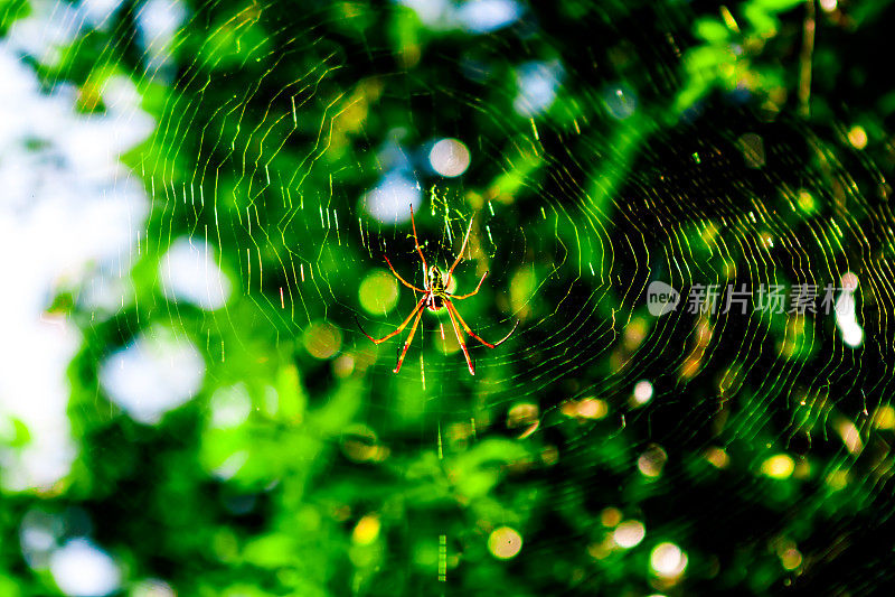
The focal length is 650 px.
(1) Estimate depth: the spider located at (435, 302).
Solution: Approximately 0.152 meters.
